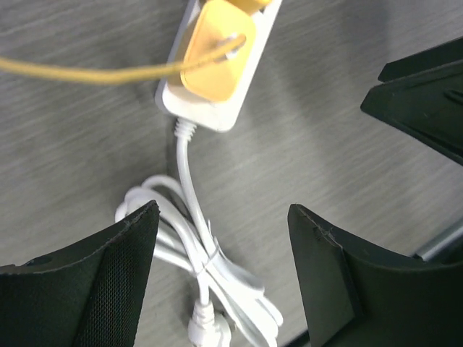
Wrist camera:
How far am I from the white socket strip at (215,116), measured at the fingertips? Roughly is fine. About 6 cm straight-line.
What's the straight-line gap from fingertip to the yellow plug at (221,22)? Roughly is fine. It measures 9 cm.
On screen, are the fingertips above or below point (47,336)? The fingertips appear above point (47,336) in the image.
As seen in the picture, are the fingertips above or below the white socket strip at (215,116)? In the picture, the fingertips are below the white socket strip at (215,116).
